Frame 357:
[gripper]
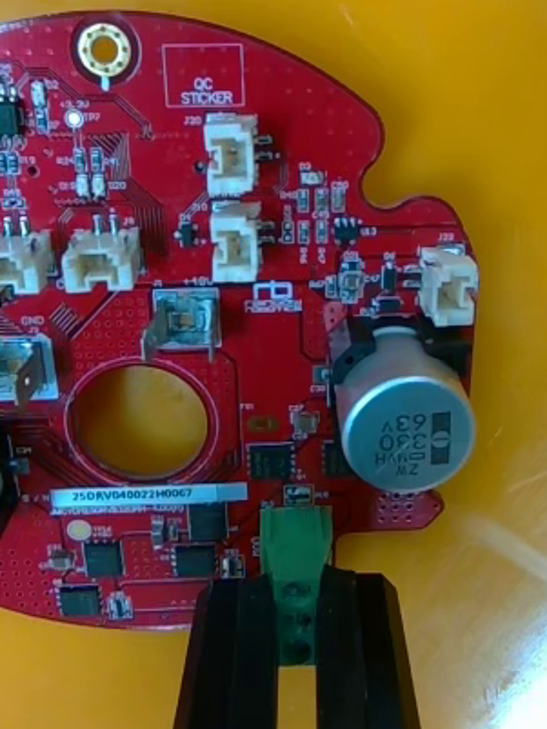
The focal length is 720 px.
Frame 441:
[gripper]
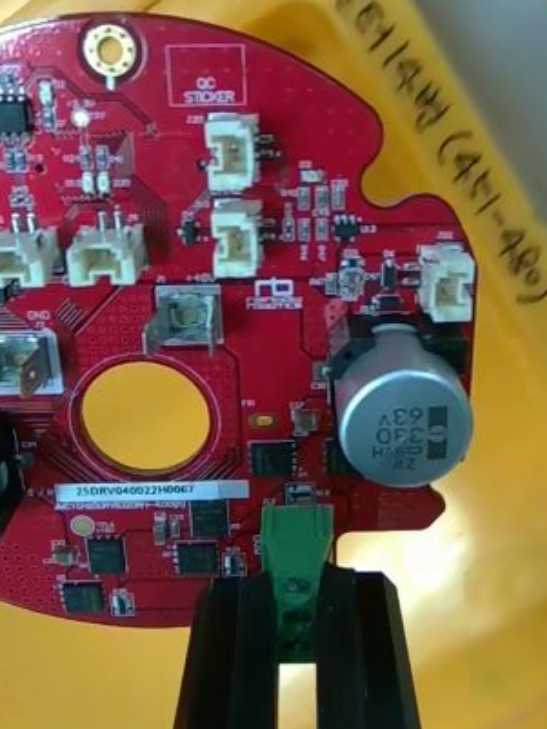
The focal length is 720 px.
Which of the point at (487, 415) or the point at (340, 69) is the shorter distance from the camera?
point at (340, 69)

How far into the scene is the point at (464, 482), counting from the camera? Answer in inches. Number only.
10

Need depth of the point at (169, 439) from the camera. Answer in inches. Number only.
10

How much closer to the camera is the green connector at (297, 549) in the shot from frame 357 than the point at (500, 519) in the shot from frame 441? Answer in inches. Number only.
6

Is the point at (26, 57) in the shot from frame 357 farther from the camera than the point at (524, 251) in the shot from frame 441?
no

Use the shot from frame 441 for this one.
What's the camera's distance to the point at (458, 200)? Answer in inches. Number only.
6

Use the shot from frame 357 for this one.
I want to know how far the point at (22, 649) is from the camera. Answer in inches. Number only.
5

